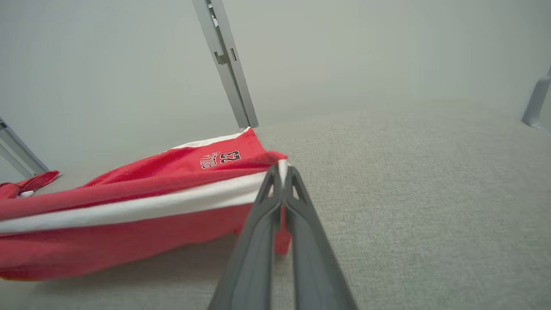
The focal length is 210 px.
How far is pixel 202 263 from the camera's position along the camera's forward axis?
0.680 ft

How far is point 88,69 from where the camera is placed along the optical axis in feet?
2.266

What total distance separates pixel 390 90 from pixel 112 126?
3.312 ft

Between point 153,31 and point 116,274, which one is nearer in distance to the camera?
point 116,274

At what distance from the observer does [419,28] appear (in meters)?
0.571

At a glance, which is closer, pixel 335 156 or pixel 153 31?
pixel 335 156

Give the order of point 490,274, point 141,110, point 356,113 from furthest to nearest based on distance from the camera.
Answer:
point 141,110, point 356,113, point 490,274

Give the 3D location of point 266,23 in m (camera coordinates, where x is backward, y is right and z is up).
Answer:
(-0.595, -0.024, 0.365)

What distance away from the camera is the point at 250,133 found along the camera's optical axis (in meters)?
0.405

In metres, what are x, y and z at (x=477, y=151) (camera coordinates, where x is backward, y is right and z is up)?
(-0.251, 0.247, 0.002)

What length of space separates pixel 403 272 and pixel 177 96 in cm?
77.0

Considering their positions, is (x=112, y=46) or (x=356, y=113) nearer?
(x=356, y=113)

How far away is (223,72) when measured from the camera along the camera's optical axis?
68.1 cm

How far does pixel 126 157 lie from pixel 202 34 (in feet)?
1.335

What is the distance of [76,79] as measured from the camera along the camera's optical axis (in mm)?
709

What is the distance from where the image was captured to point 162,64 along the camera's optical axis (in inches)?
26.45

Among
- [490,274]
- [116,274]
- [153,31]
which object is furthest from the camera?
[153,31]

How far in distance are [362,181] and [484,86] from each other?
722 millimetres

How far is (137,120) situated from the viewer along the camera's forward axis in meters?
0.789

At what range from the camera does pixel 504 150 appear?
24.3 cm

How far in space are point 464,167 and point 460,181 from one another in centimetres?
2.7

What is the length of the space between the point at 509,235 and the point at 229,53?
0.694 meters

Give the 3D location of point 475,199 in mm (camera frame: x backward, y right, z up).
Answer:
(-199, 193, -45)
